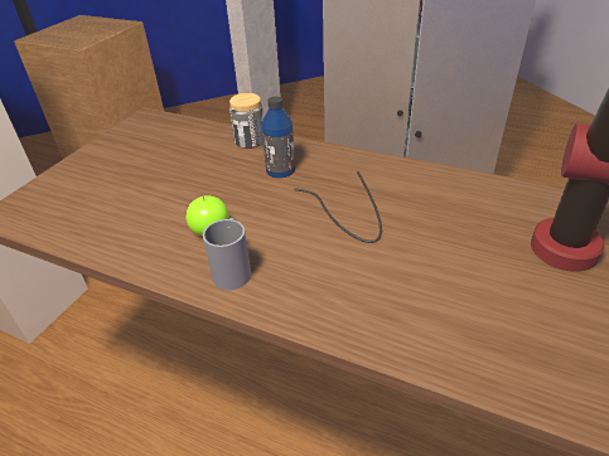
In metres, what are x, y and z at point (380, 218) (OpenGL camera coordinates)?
(0.144, 0.019, -0.928)

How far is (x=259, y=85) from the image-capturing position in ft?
8.32

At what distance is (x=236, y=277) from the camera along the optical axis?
79.2 cm

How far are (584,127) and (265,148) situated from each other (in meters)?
0.59

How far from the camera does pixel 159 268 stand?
2.794 ft

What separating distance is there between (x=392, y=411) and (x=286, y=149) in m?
1.02

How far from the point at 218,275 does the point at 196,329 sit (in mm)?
1183

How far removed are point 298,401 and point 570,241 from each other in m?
1.11

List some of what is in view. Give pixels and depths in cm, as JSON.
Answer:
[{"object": "mug", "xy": [227, 257], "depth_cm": 75.9}, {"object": "jar", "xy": [246, 120], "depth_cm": 110.5}, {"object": "bottle", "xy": [278, 140], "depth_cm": 99.6}]

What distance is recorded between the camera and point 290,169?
1053 millimetres

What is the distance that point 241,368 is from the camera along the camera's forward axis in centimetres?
174.8

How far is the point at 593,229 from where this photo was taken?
2.563ft

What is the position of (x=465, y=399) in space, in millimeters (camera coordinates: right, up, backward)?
(211, -225, -641)

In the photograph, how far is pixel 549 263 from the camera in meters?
0.82

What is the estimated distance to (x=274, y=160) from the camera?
1.03 meters
